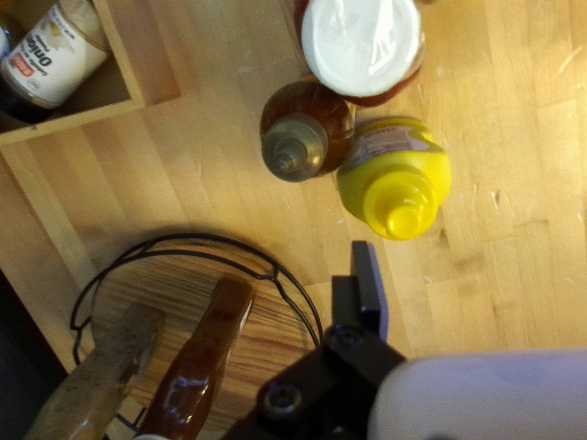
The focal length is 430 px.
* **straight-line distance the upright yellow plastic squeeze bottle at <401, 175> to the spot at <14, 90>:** 279 mm
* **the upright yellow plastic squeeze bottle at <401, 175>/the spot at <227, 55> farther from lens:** The spot at <227, 55>
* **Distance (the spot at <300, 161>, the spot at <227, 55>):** 182 mm
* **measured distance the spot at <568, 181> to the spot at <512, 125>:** 69 mm
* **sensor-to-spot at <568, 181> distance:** 341 mm
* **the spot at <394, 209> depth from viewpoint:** 211 mm
